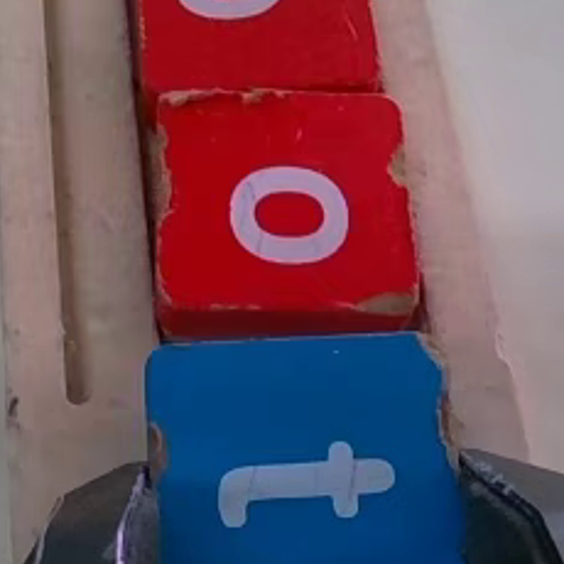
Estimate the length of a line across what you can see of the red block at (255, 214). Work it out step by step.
Actual span ≈ 2.9 cm
Endpoints: (160, 216), (408, 211)
Span in the image = √((408 - 160)² + (216 - 211)²) = 248 px
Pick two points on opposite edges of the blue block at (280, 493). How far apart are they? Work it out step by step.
Actual span ≈ 3.0 cm
Endpoints: (160, 502), (454, 481)
Span in the image = √((454 - 160)² + (502 - 481)²) = 295 px
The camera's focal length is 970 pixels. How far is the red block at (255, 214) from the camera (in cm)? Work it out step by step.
Depth = focal length · actual span / span in the image = 970 · 2.9 / 248 = 11.3 cm
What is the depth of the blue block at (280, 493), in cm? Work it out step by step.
Depth = focal length · actual span / span in the image = 970 · 3.0 / 295 = 9.9 cm
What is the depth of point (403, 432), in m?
0.100
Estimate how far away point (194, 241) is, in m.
0.113
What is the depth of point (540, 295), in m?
0.141
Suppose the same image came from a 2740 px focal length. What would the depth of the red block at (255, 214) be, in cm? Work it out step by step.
Depth = focal length · actual span / span in the image = 2740 · 2.9 / 248 = 32.0 cm
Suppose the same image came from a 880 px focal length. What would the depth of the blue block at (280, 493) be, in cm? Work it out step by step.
Depth = focal length · actual span / span in the image = 880 · 3.0 / 295 = 8.9 cm
